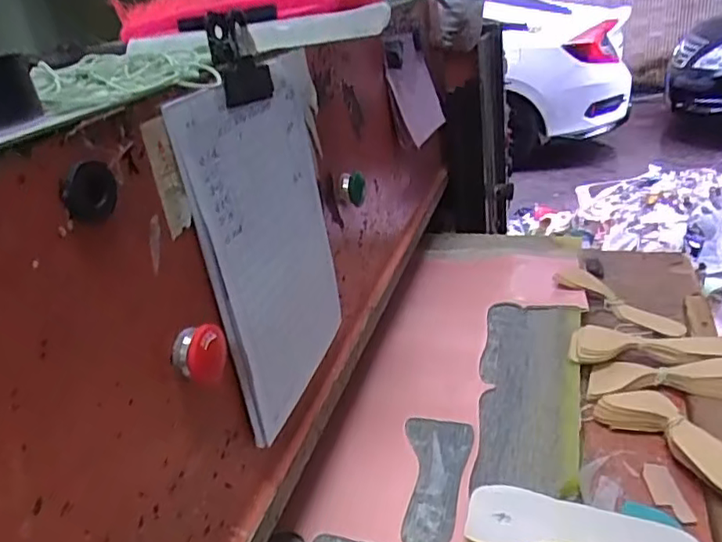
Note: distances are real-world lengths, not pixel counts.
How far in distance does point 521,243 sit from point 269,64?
0.706 m

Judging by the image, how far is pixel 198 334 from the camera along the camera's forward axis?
0.383 meters

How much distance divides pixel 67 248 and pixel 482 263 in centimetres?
80.8

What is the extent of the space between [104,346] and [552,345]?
619 mm

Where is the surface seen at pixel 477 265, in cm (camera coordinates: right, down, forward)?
(19.7, -0.9, 102.2)

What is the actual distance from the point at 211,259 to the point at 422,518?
0.336m

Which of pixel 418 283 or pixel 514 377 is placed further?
pixel 418 283

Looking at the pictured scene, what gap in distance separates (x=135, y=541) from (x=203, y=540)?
7.7 cm

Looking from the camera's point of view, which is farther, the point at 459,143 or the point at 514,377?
the point at 459,143

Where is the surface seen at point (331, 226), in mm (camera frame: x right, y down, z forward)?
(-31, -46, 628)

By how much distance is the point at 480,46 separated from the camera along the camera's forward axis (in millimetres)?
1127

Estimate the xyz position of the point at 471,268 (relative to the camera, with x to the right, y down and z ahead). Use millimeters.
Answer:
(187, -5, 1024)

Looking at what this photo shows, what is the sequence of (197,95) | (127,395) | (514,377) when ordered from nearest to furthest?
(127,395), (197,95), (514,377)

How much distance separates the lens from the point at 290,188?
52.0cm

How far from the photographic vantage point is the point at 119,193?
1.087 feet

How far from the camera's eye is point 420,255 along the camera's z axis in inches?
42.22

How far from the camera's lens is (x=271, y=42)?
0.494 metres

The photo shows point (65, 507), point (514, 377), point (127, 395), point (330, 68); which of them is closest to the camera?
point (65, 507)

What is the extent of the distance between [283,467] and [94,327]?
0.240 metres

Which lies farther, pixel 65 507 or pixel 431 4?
pixel 431 4

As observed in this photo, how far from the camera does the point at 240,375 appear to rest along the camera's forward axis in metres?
0.445

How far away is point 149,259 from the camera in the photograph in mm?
355

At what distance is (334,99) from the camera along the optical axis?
0.646 metres
